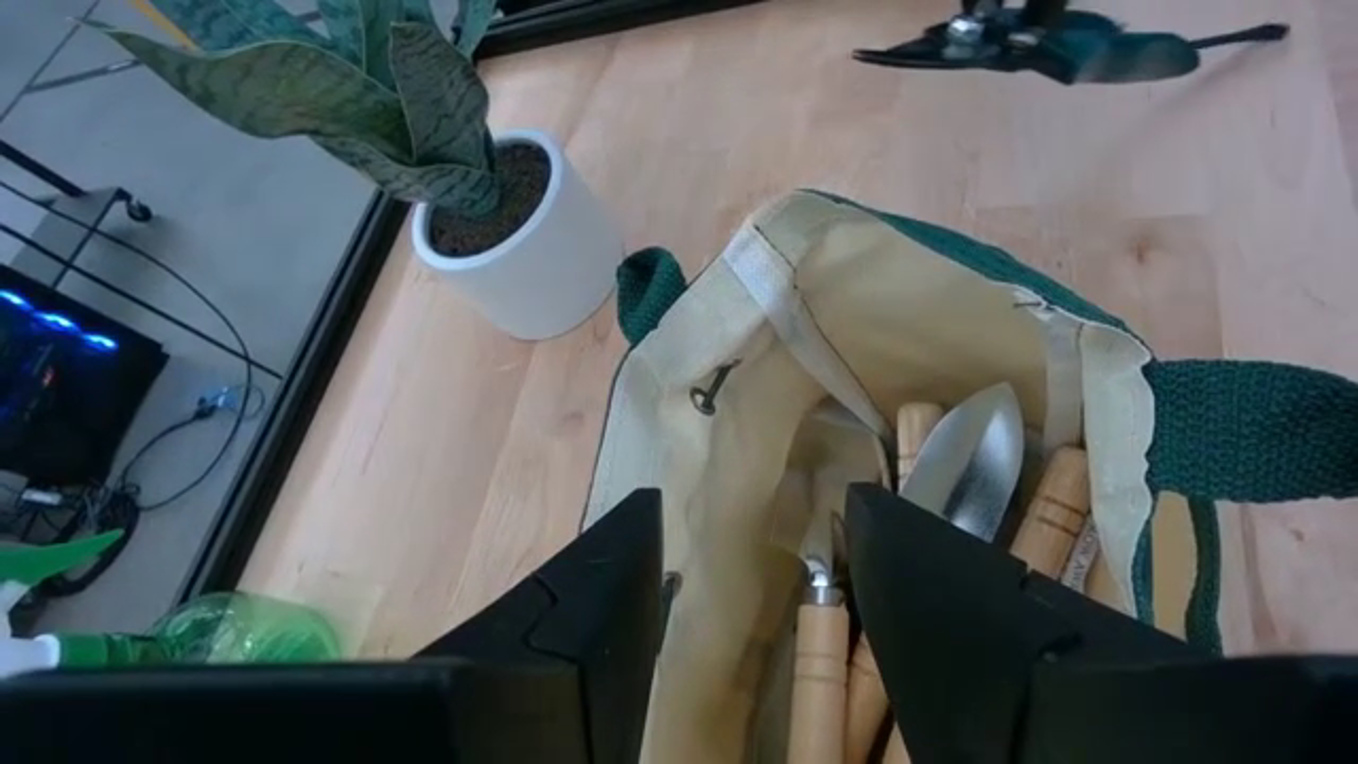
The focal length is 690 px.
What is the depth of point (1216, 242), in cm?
28.4
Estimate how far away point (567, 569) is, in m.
0.076
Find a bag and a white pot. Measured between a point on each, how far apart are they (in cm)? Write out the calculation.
Bag: at (856, 308), depth: about 22.2 cm
White pot: at (535, 283), depth: about 35.9 cm
Difference across the image: about 13.6 cm
Depth difference = 35.9 - 22.2 = 13.7 cm
Straight-line distance = sqrt(difference across the image^2 + depth difference^2) = sqrt(13.6^2 + 13.7^2) = 19.3 cm
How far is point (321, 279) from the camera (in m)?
1.979
